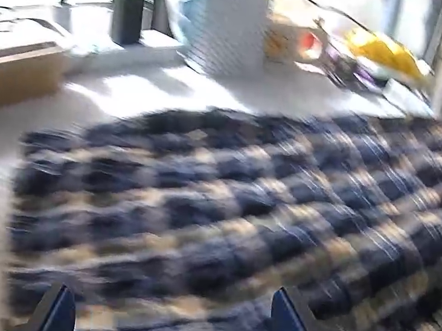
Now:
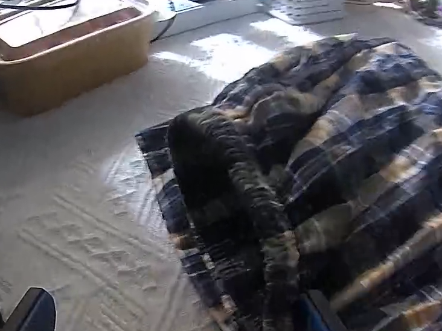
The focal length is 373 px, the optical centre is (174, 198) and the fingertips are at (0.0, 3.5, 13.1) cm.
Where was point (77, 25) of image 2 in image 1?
[4, 49]
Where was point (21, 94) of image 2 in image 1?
out of view
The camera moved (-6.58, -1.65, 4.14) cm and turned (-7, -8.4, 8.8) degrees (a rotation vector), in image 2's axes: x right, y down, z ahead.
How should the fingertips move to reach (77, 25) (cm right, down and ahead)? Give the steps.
Same point in image 1: (4, 49)
Lens distortion: too large to triangulate
Estimated depth ~ 27.7 cm
Right of the camera ~ -8.0 cm
Down from the camera ~ -14.4 cm
From the fingertips = (right, down, depth) - fingertips = (-8.0, -14.4, 27.7) - (0.0, 3.5, 13.1) = (-8.0, -17.9, 14.6) cm
Is that point where the fingertips would close? no
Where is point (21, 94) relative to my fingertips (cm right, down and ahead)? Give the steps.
Same point in image 1: out of view, so can't triangulate
Estimated depth ~ 27.1 cm
Right of the camera ~ -12.2 cm
Down from the camera ~ -8.2 cm
From the fingertips = (right, down, depth) - fingertips = (-12.2, -8.2, 27.1) - (0.0, 3.5, 13.1) = (-12.2, -11.7, 14.0) cm
Is that point where the fingertips would close? no
